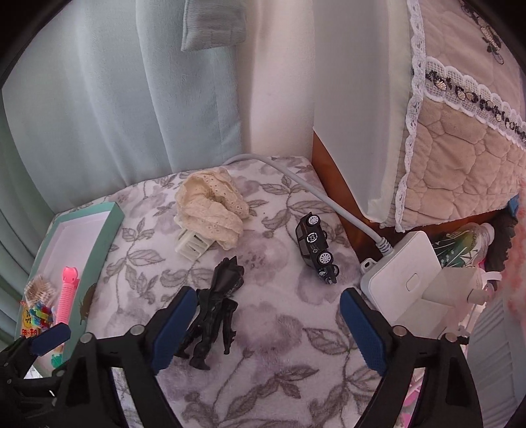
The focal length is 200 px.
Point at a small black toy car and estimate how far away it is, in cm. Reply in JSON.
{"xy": [311, 236], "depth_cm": 18.4}
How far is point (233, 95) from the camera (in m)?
0.23
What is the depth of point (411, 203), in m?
0.15
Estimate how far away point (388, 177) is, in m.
0.14
